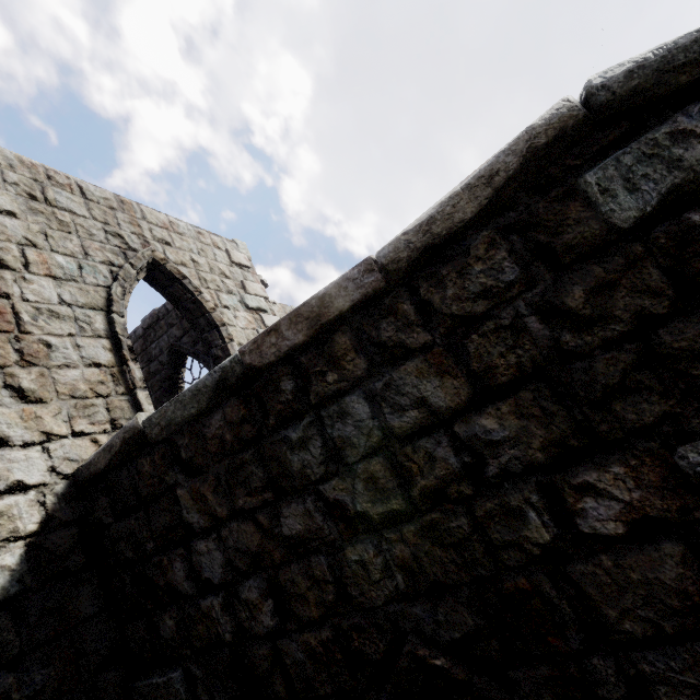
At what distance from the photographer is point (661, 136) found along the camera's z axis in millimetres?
1570

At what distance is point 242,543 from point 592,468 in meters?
2.32

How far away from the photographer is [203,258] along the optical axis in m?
7.16

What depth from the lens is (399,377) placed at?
82.5 inches

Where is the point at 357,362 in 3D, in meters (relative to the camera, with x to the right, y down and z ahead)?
(0.05, 0.08, 2.22)

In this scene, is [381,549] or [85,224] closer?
[381,549]

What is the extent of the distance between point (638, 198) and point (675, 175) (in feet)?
0.51

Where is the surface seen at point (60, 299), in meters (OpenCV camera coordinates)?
(-3.55, -0.62, 4.29)

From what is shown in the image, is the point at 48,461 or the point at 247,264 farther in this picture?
the point at 247,264

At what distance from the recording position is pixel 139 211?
6.27 meters

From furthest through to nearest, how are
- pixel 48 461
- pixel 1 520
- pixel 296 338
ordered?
pixel 48 461, pixel 1 520, pixel 296 338

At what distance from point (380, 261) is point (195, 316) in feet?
16.8

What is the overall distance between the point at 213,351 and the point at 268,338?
4.24 metres

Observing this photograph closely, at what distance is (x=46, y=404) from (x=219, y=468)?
2.35m

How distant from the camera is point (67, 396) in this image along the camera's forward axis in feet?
12.5

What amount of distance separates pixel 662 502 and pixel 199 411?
2.86m

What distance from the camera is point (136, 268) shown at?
5484 mm

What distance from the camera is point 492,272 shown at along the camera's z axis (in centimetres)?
189

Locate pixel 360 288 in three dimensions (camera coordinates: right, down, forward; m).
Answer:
(0.06, -0.38, 2.17)

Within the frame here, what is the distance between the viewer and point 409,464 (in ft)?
6.76

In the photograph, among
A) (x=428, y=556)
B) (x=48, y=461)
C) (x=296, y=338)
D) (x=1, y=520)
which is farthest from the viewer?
(x=48, y=461)

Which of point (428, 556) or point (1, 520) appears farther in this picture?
point (1, 520)

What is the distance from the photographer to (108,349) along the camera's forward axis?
448 cm
